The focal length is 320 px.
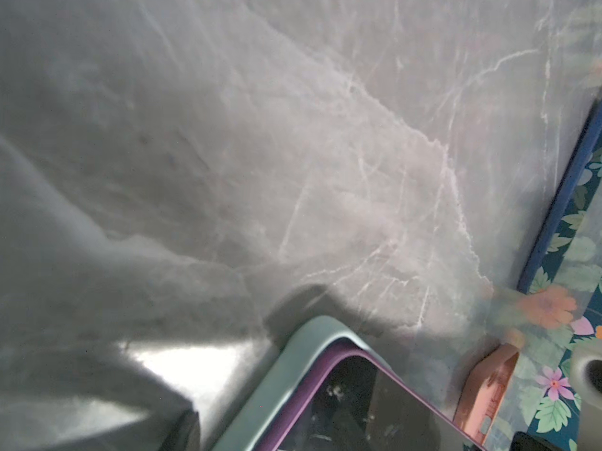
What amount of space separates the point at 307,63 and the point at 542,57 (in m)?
0.155

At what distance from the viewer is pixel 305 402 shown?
0.102 metres

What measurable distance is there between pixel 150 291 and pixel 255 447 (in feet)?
0.202

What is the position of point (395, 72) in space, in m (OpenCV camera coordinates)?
(0.029, -0.045, 0.108)

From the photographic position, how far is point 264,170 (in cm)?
8.4

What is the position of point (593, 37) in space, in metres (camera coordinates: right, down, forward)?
(0.171, -0.103, 0.215)

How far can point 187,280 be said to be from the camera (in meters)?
0.077

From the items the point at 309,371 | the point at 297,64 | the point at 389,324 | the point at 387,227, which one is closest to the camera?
the point at 297,64

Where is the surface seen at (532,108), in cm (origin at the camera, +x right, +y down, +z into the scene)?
(12.2, -5.7, 18.8)

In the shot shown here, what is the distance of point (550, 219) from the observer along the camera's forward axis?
26.6 cm

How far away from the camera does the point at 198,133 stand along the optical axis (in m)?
0.070

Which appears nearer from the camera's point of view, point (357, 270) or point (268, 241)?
point (268, 241)

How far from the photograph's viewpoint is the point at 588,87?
0.787 ft

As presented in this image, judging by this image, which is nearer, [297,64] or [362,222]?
[297,64]

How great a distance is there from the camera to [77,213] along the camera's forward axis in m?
0.058

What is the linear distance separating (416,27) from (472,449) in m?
0.184

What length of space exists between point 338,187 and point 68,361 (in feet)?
0.276

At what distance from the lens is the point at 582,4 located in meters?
0.190

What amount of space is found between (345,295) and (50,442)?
0.317 feet

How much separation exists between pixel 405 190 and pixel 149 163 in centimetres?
9.7

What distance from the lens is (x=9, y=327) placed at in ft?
0.180

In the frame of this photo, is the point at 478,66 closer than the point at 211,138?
No

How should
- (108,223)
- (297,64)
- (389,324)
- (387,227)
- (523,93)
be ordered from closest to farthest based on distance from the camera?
(108,223) < (297,64) < (387,227) < (389,324) < (523,93)
